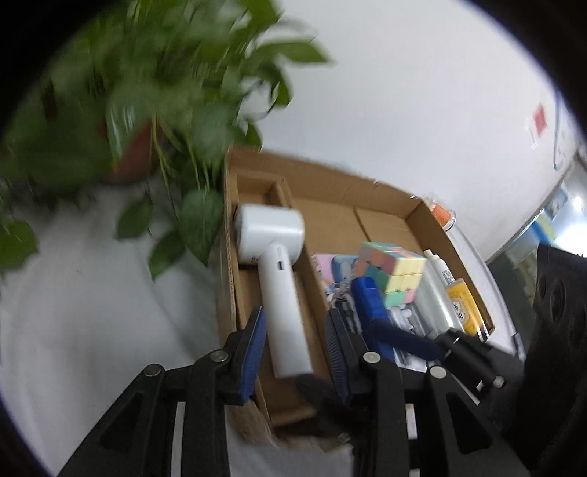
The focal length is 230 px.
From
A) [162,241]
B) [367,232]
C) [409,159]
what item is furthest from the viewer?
[409,159]

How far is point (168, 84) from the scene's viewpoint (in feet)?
0.441

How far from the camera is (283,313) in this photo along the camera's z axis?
0.159 meters

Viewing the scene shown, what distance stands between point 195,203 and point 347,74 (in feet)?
1.275

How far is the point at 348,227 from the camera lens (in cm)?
38.2

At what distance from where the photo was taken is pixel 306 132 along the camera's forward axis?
42.7cm

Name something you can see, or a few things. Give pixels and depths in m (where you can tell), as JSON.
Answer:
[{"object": "cardboard box", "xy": [330, 176], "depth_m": 0.364}, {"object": "pastel puzzle cube", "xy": [393, 280], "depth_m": 0.203}, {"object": "leafy potted plant", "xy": [147, 110]}, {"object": "white bottle", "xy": [439, 269]}, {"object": "yellow packet", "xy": [464, 305], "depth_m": 0.256}]

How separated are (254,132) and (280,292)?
9.55 inches

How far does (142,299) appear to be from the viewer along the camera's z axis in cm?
18.7

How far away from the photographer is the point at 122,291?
18.1 centimetres

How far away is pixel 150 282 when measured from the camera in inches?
7.93

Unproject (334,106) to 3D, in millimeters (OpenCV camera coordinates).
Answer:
(83, -299, 387)

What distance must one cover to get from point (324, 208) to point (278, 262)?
233 millimetres

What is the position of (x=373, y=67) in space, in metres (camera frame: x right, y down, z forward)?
(0.159, -0.371, 0.318)

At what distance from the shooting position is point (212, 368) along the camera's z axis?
6.9 cm

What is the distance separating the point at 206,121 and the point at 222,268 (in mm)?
123

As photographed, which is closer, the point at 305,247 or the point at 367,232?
the point at 305,247

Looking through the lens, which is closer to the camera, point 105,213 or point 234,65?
point 234,65
